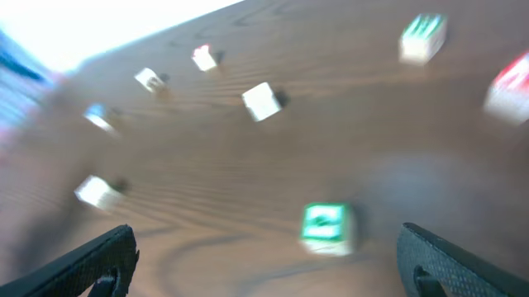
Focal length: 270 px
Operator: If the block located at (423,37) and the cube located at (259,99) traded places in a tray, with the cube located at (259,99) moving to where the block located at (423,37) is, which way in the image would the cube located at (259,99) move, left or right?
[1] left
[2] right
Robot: 2
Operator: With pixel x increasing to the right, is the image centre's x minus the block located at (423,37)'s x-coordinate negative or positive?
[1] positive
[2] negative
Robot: 2
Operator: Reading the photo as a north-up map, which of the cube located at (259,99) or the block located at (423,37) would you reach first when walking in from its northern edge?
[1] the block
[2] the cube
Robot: 1
